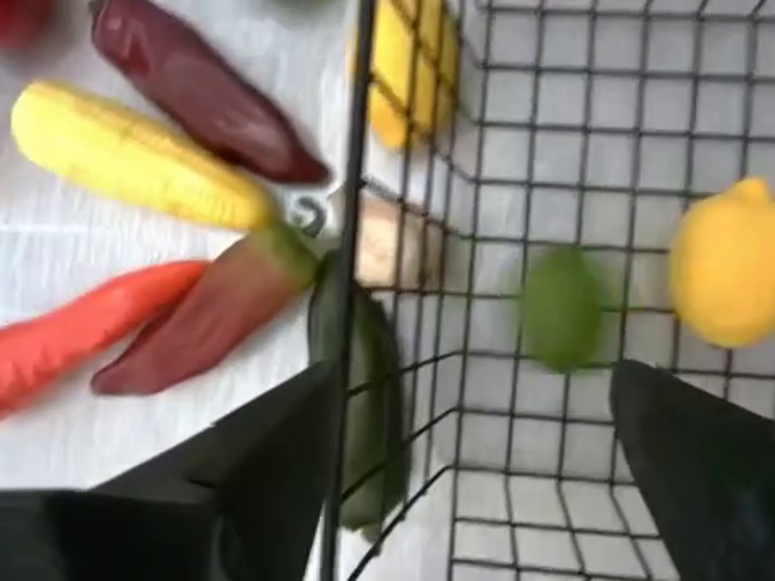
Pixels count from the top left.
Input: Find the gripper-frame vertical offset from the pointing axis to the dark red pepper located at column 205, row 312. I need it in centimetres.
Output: The up/down move of the end effector in its own frame that lines it up with the dark red pepper located at column 205, row 312 is 3.2 cm down.
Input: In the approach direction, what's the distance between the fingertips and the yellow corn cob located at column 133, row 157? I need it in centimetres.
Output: Still 14.6 cm.
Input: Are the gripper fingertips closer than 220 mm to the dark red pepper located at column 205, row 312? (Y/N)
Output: Y
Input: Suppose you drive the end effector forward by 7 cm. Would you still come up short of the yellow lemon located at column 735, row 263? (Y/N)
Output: Y
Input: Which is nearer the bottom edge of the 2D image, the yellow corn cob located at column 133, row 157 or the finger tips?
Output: The finger tips are closer to the bottom edge than the yellow corn cob located at column 133, row 157.
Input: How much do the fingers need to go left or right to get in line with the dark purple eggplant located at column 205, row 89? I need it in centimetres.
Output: 11.2 cm left to line up with the dark purple eggplant located at column 205, row 89.
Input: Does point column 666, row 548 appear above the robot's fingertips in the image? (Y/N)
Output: N.
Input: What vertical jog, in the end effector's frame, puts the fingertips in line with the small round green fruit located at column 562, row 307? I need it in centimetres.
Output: The TCP, moving up or down in the gripper frame to center on the small round green fruit located at column 562, row 307, needs to go 2.9 cm down.
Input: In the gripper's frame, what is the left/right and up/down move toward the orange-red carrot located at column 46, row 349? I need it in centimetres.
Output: The in-plane displacement from the gripper axis to the orange-red carrot located at column 46, row 349 amounts to 19.0 cm left and 5.1 cm down.
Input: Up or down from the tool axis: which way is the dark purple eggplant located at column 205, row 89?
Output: In the gripper's own frame, the vertical direction toward the dark purple eggplant located at column 205, row 89 is up.
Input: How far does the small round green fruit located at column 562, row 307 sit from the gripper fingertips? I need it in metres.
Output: Close to 0.135 m.
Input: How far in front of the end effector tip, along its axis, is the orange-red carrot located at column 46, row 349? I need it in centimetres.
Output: Close to 12.2 cm.
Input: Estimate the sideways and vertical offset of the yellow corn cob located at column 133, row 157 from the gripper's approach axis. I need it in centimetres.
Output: The sideways and vertical offset from the gripper's axis to the yellow corn cob located at column 133, row 157 is 14.5 cm left and 3.4 cm up.
